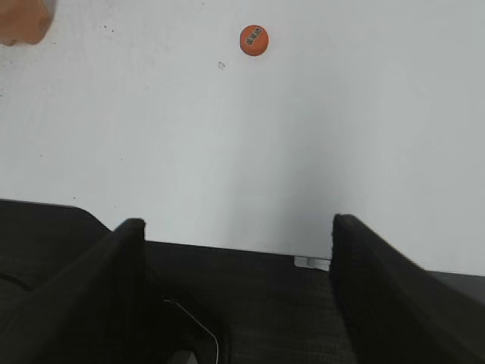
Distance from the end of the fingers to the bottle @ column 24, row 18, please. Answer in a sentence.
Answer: The bottle @ column 24, row 18 is located 36.1cm from the end effector's fingertips.
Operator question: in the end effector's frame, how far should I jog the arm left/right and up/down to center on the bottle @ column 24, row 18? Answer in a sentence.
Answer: The in-plane displacement from the gripper axis to the bottle @ column 24, row 18 amounts to 20.2cm to the left and 5.5cm up.
